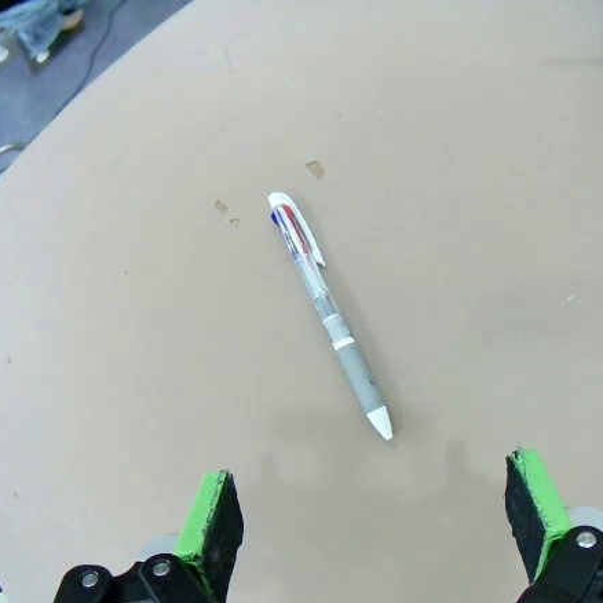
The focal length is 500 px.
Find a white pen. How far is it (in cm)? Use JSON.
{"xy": [329, 314], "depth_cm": 24.8}
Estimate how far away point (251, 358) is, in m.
0.261
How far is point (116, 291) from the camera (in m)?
0.280
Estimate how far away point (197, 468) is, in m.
0.260
